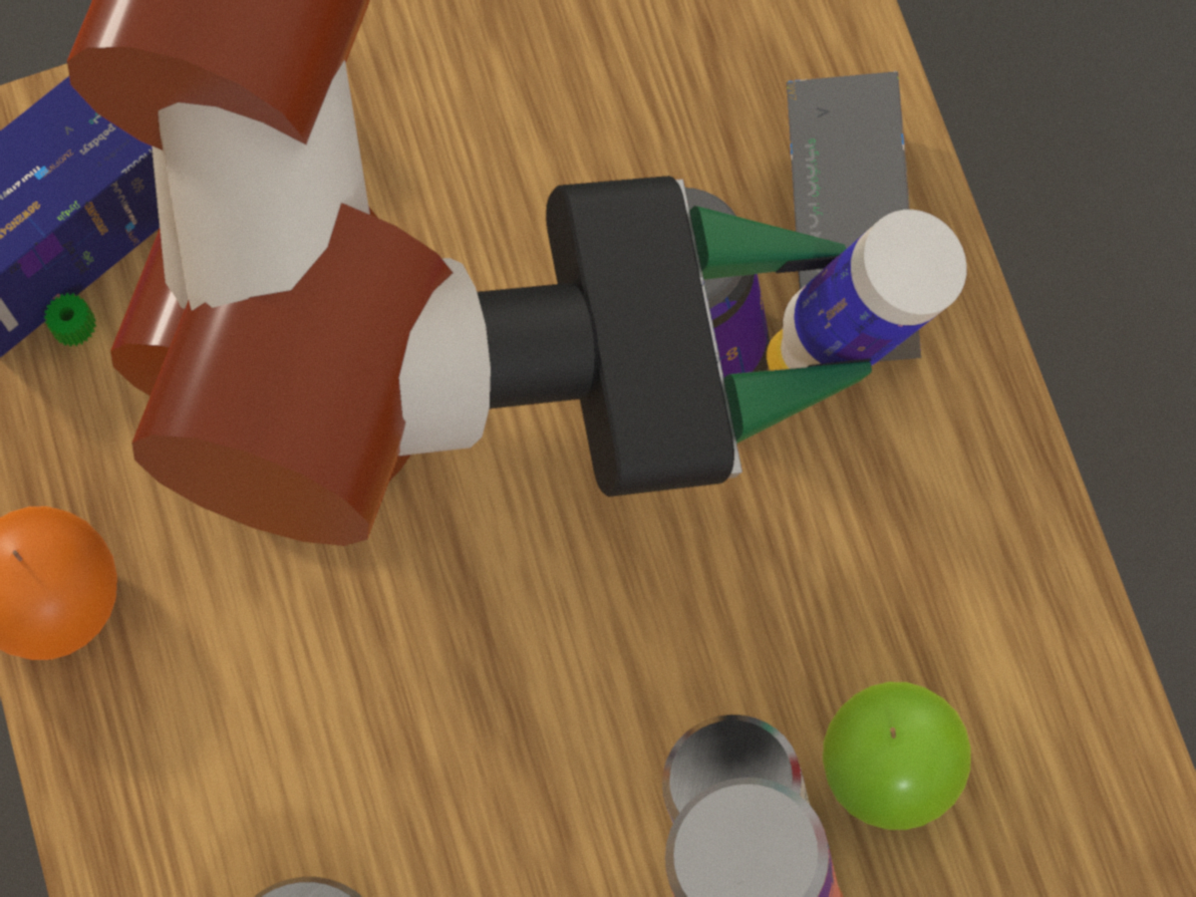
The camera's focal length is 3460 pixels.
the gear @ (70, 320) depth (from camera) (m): 1.9
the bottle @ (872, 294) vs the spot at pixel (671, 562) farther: spot at pixel (671, 562)
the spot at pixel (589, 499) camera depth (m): 1.8
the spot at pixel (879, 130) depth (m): 1.8
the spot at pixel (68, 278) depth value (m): 1.9
